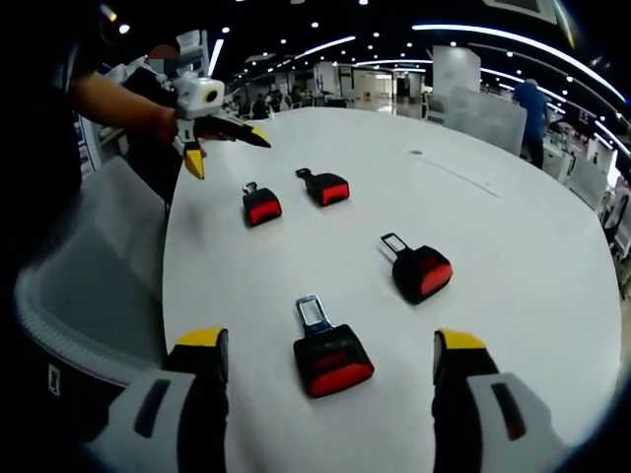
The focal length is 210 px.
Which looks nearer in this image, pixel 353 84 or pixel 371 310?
pixel 371 310

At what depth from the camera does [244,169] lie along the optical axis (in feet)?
1.551

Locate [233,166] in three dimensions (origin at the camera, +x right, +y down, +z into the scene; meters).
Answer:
(-0.251, -0.211, 0.512)

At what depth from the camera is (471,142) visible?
62.9cm

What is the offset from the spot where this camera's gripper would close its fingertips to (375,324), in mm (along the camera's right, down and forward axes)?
(41, 10, 41)

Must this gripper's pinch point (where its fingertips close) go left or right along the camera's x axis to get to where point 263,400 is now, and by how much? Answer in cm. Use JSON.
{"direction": "left", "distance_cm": 5.1}

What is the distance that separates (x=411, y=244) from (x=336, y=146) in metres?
0.413

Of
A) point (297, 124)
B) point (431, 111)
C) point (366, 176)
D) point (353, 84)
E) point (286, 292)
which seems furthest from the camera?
point (353, 84)

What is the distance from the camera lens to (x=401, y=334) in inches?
6.16

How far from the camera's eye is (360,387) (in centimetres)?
12.7

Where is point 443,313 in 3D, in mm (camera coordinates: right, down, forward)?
(112, 67, 164)

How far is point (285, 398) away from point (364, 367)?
0.067 metres

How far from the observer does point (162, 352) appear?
0.506 ft

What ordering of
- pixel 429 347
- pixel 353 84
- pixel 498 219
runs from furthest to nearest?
pixel 353 84
pixel 498 219
pixel 429 347

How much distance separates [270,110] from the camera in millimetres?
1236

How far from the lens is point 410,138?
1.953 ft

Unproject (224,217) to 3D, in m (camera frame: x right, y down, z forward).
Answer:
(-0.165, -0.041, 0.316)

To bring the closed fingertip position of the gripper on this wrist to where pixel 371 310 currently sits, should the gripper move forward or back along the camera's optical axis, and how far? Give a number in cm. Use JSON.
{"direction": "forward", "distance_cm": 5.2}

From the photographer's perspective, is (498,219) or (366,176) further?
(366,176)

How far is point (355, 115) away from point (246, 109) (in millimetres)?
5799

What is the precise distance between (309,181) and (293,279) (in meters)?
0.176

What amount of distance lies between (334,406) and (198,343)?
0.347ft

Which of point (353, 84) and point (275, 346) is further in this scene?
point (353, 84)

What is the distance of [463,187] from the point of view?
0.333 metres

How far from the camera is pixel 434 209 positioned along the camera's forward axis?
0.933ft

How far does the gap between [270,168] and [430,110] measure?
10.097 ft

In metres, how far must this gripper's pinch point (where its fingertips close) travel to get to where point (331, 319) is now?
0.050
